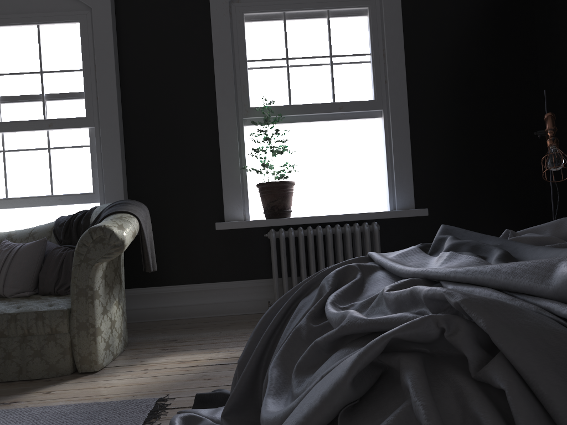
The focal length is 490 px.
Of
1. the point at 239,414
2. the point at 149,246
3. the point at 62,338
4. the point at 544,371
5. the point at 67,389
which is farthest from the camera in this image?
the point at 149,246

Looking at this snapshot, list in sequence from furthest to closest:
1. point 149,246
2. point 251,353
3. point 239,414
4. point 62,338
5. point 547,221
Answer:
point 547,221, point 149,246, point 62,338, point 251,353, point 239,414

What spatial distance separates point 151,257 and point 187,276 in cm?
105

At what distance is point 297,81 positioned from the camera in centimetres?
477

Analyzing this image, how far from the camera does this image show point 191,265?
15.8 ft

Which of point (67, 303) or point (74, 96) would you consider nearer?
point (67, 303)

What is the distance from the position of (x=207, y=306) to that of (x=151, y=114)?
6.40 ft

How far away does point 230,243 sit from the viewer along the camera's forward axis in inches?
190

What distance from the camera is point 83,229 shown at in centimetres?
393

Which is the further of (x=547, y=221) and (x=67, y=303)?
(x=547, y=221)

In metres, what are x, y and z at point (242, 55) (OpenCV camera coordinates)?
(-0.39, -1.60, 4.72)

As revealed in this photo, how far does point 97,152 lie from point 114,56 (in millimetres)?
918

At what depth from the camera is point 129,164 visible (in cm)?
479

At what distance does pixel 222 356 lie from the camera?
130 inches

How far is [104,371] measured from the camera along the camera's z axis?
3.15 m

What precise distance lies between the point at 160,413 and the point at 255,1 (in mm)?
3884

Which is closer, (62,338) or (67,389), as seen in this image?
(67,389)

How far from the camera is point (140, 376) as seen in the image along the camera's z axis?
299cm

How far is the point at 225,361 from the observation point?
3.21m

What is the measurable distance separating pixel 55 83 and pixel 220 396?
12.1 ft

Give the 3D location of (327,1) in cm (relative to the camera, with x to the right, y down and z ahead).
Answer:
(43, -214, 475)

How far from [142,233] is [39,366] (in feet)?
3.46

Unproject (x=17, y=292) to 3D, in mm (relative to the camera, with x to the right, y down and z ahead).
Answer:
(-1965, 520, 3634)
